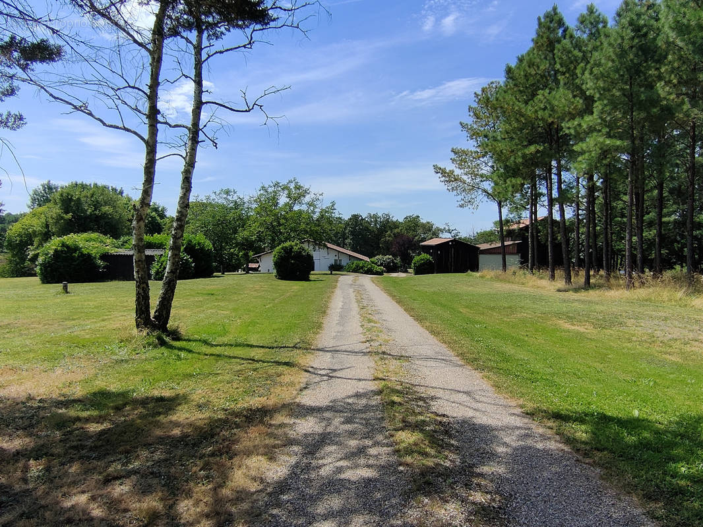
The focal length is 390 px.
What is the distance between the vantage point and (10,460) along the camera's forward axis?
3.37 m

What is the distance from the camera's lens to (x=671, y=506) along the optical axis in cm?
276

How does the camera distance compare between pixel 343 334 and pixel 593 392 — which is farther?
pixel 343 334

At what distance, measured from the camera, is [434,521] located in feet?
8.52

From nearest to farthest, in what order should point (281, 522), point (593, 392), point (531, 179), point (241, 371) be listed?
point (281, 522) → point (593, 392) → point (241, 371) → point (531, 179)

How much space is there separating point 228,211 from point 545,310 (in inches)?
1558

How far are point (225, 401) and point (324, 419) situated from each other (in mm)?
1394

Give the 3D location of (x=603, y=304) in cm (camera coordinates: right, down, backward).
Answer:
(953, 156, -1468)

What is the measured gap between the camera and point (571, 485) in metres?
3.05

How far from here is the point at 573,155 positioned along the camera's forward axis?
67.8 feet

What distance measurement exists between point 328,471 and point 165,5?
6.99 meters

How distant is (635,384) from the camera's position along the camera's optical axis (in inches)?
223

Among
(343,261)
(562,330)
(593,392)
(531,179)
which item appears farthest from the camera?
(343,261)

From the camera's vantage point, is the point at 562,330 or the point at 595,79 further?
the point at 595,79

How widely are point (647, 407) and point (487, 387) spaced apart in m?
1.86

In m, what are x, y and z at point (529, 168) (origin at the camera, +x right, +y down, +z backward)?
(10.51, -5.57, -22.83)

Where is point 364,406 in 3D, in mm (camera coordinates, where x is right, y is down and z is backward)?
(157, 1752, -4734)

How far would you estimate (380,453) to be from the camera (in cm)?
354

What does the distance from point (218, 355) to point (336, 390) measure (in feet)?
9.94

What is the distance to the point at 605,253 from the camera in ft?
80.5

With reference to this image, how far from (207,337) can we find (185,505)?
640cm

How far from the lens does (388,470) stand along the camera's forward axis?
3.24 metres
